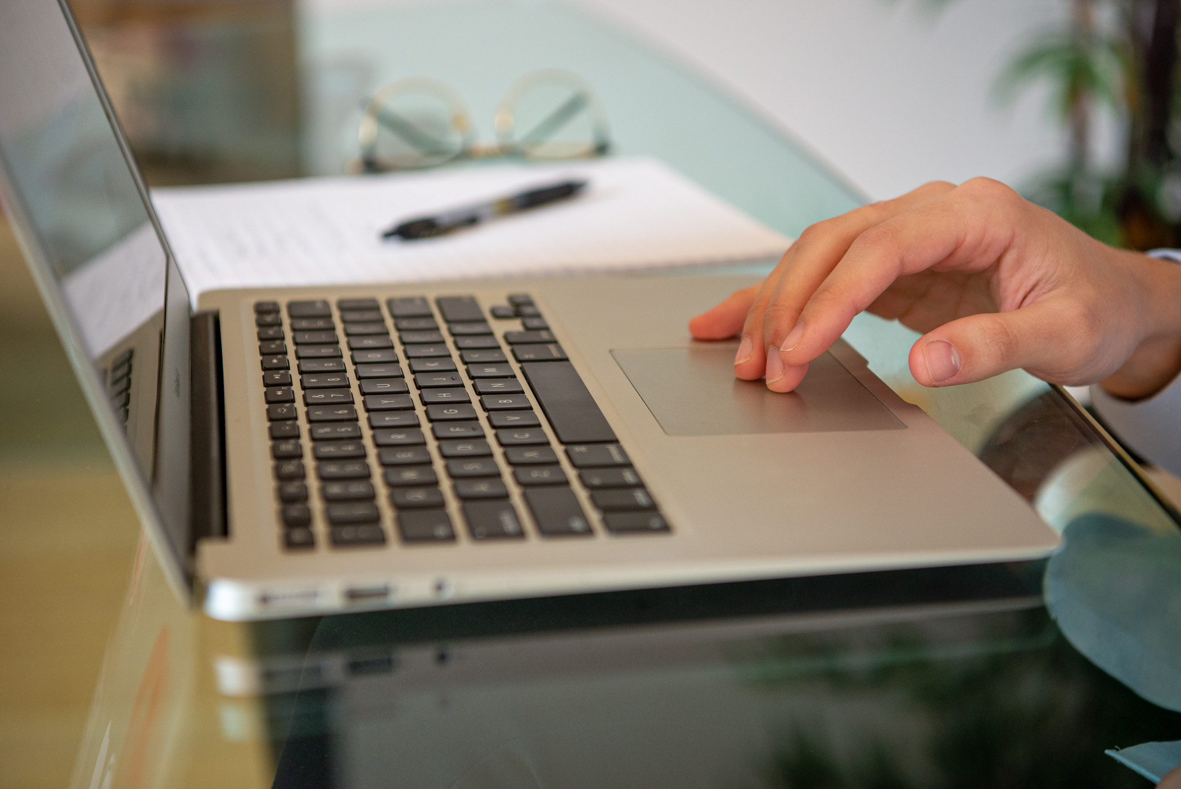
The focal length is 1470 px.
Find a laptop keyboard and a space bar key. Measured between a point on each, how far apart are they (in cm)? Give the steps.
Laptop keyboard: at (435, 429), depth ≈ 46.1 cm
Space bar key: at (567, 403), depth ≈ 48.1 cm
Offset across the image ≈ 4.2 cm
Depth offset = 48.1 - 46.1 = 2.0 cm
Distance = sqrt(offset across the image^2 + depth offset^2) = sqrt(4.2^2 + 2.0^2) = 4.7 cm
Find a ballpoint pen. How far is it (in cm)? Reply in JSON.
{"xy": [483, 211], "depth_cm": 70.6}
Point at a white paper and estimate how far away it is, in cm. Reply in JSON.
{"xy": [492, 247], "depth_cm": 66.7}
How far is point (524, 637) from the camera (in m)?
0.421
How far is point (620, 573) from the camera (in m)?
0.403
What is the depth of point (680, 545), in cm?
41.1
